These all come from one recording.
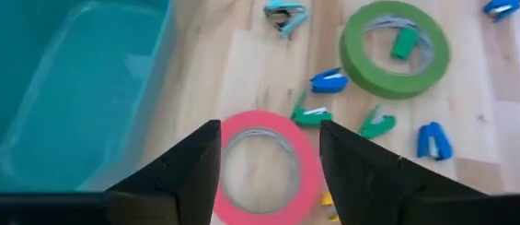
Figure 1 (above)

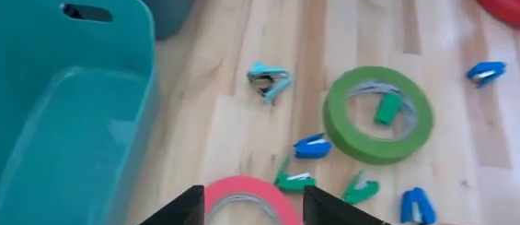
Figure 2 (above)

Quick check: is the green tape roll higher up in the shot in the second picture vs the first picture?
no
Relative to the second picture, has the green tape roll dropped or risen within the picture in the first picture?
risen
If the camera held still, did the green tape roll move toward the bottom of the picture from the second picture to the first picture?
no
